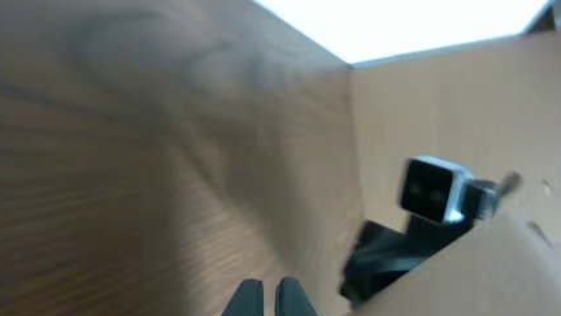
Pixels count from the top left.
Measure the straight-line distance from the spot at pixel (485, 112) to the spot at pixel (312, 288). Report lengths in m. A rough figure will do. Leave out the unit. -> 0.53
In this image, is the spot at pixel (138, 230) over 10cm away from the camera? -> yes
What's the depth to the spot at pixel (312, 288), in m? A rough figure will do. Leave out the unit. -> 0.58
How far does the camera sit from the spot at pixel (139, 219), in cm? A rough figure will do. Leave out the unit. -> 27
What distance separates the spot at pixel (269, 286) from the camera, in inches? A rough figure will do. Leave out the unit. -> 18
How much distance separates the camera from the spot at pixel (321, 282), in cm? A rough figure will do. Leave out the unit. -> 62
